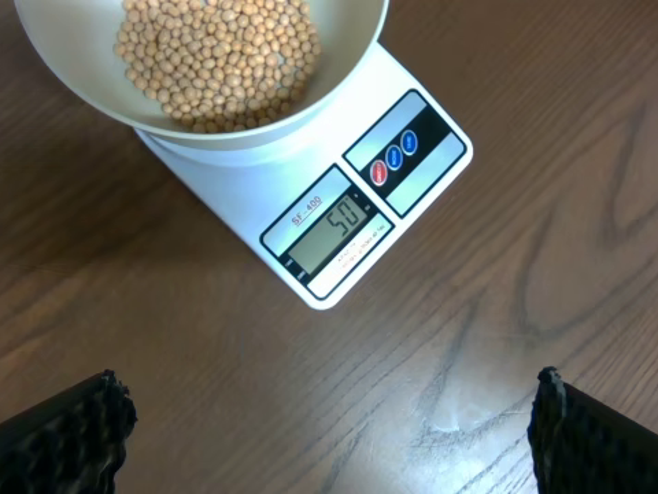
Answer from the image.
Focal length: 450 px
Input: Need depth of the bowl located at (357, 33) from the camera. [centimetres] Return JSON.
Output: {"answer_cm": 22.5}
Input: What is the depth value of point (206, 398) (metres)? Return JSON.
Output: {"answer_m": 0.272}
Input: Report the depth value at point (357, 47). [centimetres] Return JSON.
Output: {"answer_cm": 21.7}
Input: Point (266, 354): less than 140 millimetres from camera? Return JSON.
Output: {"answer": false}
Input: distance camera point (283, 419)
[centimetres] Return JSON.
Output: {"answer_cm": 27.5}
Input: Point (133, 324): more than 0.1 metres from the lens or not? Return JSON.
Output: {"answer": true}
